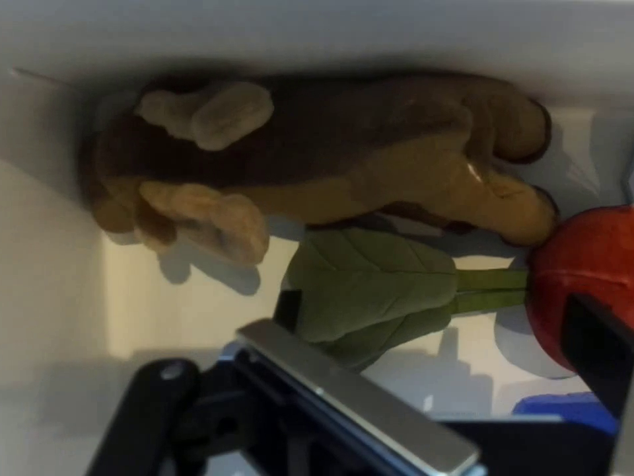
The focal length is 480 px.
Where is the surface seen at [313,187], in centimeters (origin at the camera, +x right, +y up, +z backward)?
(-0.1, 1.8, -17.7)

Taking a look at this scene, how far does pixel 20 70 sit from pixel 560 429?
0.206 metres

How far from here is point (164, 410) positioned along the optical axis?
0.091 m

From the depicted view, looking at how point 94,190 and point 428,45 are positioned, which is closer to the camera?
point 428,45

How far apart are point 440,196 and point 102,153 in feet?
0.445

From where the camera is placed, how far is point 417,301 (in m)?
0.214

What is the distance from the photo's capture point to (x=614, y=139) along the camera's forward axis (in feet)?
0.807

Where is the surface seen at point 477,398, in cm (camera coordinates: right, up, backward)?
(9.1, -9.2, -27.1)

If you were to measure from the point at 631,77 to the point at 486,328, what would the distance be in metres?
0.144

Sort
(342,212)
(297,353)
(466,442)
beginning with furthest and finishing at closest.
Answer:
(342,212) → (297,353) → (466,442)

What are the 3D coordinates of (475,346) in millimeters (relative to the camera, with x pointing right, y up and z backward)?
(88, -60, -265)

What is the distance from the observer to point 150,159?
7.62 inches

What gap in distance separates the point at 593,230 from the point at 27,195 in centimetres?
23.8

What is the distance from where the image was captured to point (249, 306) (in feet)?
0.859

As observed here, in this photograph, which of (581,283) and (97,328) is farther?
(97,328)

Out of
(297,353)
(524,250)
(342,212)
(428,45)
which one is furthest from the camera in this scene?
(524,250)

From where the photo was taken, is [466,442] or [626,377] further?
[626,377]

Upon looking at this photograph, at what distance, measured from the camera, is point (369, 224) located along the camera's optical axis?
0.236 metres

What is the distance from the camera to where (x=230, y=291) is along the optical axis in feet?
0.854

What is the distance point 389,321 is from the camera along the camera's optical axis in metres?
0.222

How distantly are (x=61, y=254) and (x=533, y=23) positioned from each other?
0.685 feet

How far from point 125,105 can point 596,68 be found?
197 mm

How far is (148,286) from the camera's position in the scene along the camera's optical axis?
260mm
